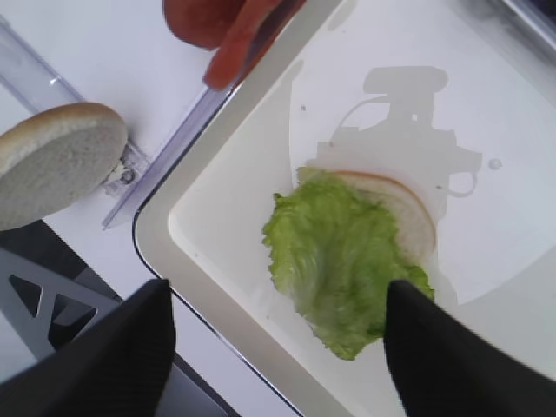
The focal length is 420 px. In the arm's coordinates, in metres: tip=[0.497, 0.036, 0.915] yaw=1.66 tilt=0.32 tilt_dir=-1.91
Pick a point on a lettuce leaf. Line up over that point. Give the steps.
Lettuce leaf: at (336, 258)
Spot straight below the gripper: (336, 212)
Gap right in the image ≈ 0.002 m
Gap up in the image ≈ -0.022 m
Image right, in the arm's axes = (cos(yaw), sin(yaw)) = (cos(1.66), sin(1.66)) = (-0.089, 0.996)
Image up, in the arm's axes = (-sin(yaw), cos(yaw)) = (-0.996, -0.089)
Move = gap right * image right + gap up * image up = 0.002 * (-0.089, 0.996) + (-0.022) * (-0.996, -0.089) = (0.022, 0.004) m
Target = tip + move = (0.497, 0.036) + (0.022, 0.004) = (0.519, 0.040) m
Length of the move = sqrt(0.022^2 + 0.004^2) = 0.022 m
Lined up before the move (within 0.02 m)? 0.022 >= 0.02, so no
